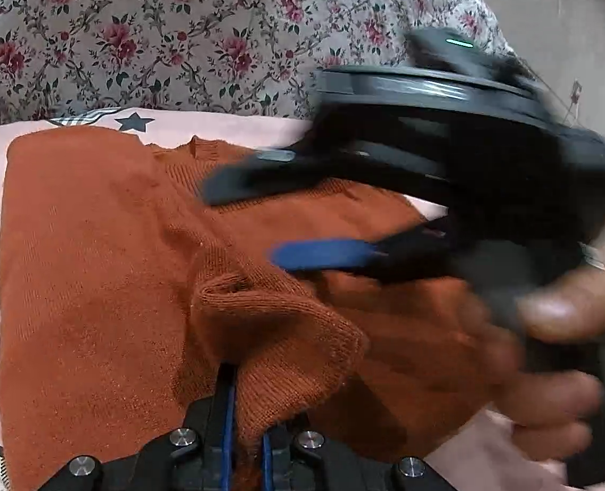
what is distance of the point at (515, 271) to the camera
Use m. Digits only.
0.103

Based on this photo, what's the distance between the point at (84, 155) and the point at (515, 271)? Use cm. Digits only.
25.4

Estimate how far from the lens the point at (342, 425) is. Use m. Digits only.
0.142

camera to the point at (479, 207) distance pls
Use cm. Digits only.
11.8

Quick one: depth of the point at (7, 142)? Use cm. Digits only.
23.4

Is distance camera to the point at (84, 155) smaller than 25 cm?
yes

